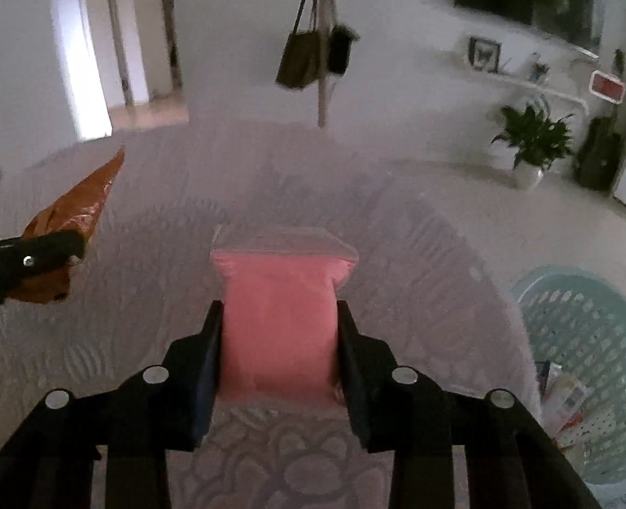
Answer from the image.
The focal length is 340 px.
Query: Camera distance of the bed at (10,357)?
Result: approximately 13.4 centimetres
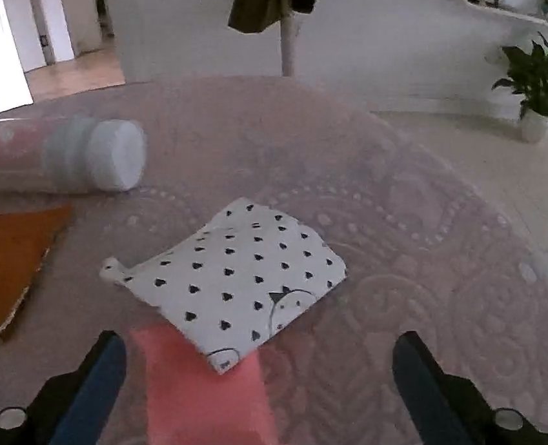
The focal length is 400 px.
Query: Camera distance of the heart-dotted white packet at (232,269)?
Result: approximately 13.2 centimetres
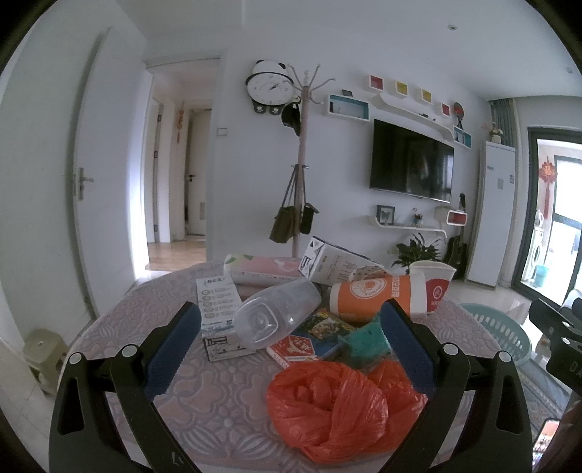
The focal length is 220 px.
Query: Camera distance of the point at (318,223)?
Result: approximately 181.6 centimetres
